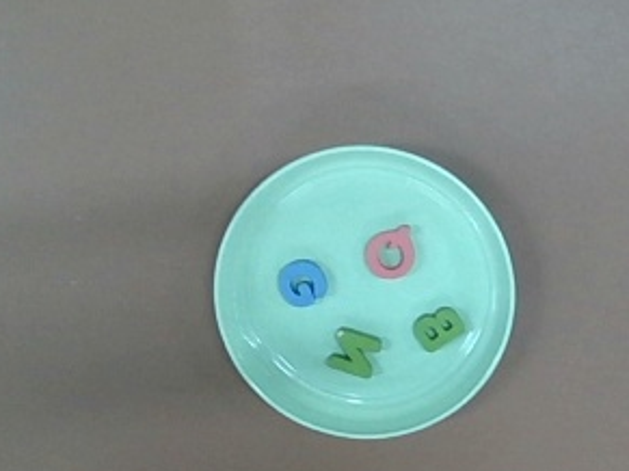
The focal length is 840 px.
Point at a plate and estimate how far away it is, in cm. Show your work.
Pixel: (364, 281)
Endpoints: (215, 292), (513, 292)
Span in the image = 513 − 215 = 298 px
Actual span ≈ 19.7 cm
Distance from the camera = focal length × actual span ÷ span in the image = 840 × 19.7 ÷ 298 = 55.5 cm
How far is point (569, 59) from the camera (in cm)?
53.4
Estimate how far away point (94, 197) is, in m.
0.560
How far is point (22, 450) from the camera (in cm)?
60.9
